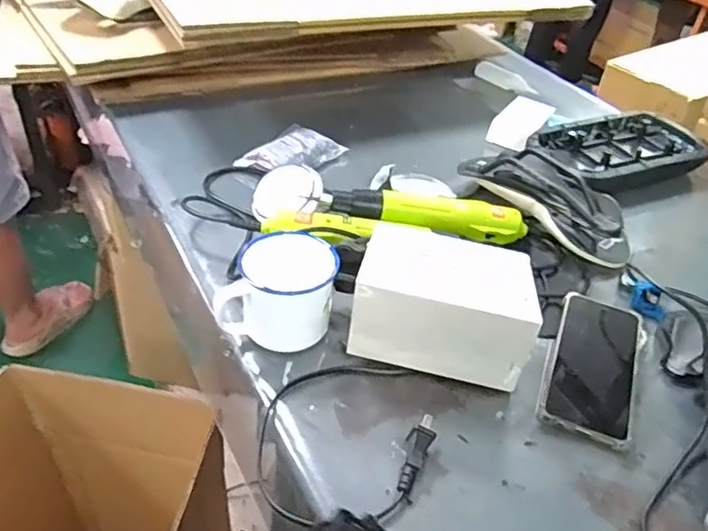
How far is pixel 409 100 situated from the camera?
101.8 cm

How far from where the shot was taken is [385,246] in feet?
1.81

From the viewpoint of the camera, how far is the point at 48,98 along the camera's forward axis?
76.75 inches

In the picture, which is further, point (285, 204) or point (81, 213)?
point (81, 213)

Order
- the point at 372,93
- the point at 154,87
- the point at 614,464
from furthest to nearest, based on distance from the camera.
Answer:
the point at 372,93 → the point at 154,87 → the point at 614,464

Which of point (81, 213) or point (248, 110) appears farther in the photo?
point (81, 213)

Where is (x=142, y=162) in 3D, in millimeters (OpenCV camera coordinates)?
(-276, -135, 805)

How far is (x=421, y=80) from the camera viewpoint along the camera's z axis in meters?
1.09

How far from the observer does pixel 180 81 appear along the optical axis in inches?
36.90

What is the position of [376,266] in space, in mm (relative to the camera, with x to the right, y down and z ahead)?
(20, 1, 529)

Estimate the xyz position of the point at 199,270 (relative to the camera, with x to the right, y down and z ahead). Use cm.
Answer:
(-16.3, 0.5, 64.4)

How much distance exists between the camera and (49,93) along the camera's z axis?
1.94 meters

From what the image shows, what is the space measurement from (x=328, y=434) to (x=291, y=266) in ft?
0.49

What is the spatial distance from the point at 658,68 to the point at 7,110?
7.267ft

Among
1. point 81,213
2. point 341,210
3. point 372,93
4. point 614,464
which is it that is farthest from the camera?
point 81,213

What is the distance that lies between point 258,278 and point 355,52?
63.3 cm

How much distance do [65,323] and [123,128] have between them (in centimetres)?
89.6

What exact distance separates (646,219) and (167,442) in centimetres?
80.7

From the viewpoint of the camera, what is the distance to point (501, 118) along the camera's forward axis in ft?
3.07

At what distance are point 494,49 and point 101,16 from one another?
70.2cm

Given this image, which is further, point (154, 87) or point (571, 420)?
point (154, 87)

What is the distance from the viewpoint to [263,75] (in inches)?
38.59

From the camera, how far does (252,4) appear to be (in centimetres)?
86.5
